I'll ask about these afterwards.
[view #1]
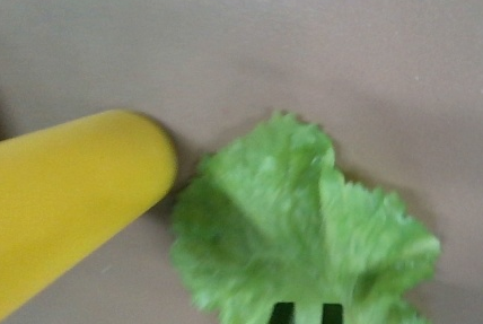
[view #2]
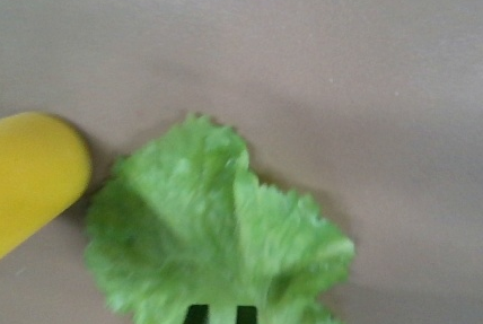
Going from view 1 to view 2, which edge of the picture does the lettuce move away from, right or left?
right
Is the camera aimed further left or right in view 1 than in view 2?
left
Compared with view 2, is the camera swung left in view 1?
yes
